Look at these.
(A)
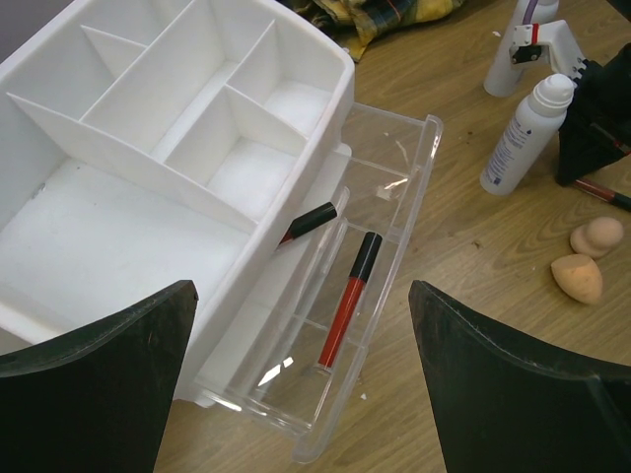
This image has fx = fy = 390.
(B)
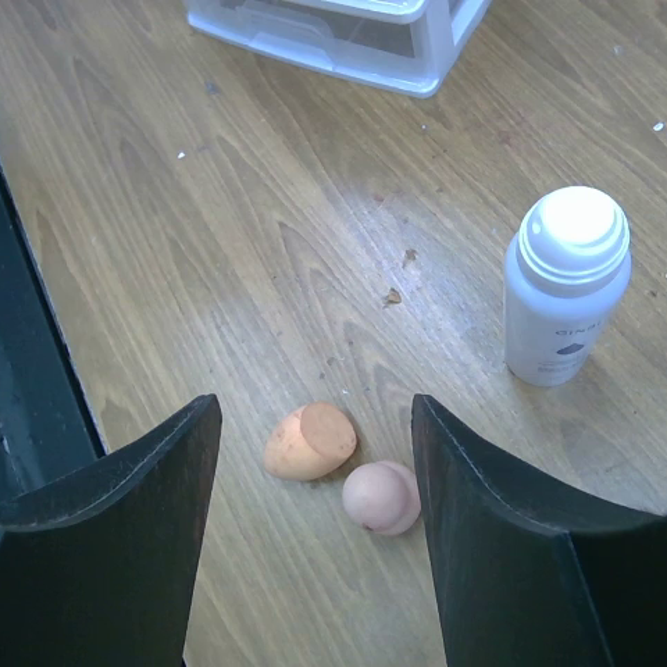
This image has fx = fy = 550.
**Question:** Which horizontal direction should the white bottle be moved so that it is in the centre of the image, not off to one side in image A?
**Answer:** left

